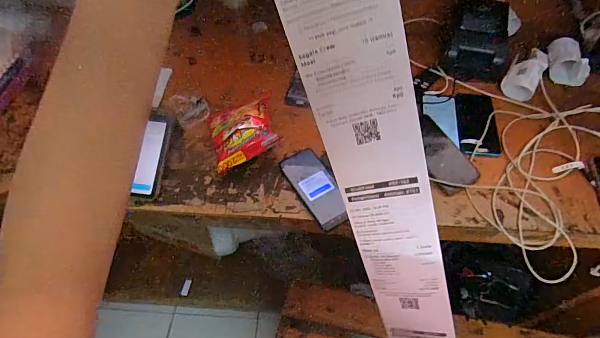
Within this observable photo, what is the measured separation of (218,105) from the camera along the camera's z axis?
811 mm

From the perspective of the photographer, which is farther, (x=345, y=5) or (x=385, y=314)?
(x=385, y=314)

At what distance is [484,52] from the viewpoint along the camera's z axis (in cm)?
83.6

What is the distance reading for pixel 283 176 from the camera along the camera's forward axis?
729 mm

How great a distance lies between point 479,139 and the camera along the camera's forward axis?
29.94 inches

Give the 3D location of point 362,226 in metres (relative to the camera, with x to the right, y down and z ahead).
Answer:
(0.061, 0.056, 0.368)

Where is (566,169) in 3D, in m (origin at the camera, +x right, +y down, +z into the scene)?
(0.510, 0.001, 0.717)

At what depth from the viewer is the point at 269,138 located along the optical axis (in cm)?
73.6

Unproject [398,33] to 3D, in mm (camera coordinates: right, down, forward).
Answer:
(67, -93, 257)

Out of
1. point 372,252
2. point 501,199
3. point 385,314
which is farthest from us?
point 501,199

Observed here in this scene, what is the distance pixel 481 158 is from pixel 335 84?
1.843 ft

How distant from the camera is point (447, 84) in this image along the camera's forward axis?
2.735ft

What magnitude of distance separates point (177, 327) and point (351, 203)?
116.0 centimetres

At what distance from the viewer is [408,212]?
1.145ft

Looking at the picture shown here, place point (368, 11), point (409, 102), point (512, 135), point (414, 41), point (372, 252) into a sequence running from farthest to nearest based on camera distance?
point (414, 41) → point (512, 135) → point (372, 252) → point (409, 102) → point (368, 11)

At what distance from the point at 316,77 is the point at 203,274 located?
1.151 m

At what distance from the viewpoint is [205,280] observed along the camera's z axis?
1.292 m

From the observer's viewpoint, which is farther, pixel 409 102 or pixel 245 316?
pixel 245 316

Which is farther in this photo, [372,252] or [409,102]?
[372,252]

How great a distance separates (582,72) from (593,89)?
0.163 feet

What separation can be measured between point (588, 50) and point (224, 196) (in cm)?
91.2

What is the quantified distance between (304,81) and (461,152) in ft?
1.798

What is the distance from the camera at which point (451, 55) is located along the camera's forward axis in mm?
858
